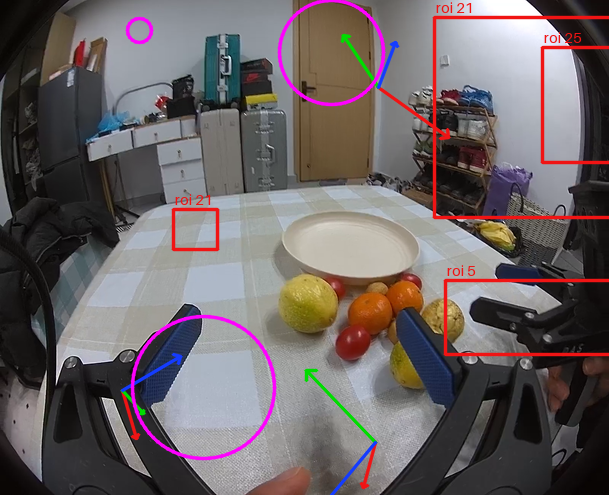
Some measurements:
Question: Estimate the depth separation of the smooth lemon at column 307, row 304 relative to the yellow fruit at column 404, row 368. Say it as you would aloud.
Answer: Five centimetres.

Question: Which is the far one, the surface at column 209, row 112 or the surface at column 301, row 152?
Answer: The surface at column 301, row 152.

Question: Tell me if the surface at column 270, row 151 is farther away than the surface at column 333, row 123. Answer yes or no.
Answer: No.

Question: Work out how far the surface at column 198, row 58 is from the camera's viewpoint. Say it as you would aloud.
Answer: One hundred forty-nine centimetres.

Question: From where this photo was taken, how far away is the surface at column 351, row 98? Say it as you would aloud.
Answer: Two hundred seventeen centimetres.

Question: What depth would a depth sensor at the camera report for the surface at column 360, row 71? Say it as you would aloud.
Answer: Two hundred four centimetres.

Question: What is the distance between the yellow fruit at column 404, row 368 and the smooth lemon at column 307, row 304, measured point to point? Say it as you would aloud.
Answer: Nine centimetres.

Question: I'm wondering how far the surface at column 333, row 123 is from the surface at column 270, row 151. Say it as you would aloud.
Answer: Ninety-nine centimetres.

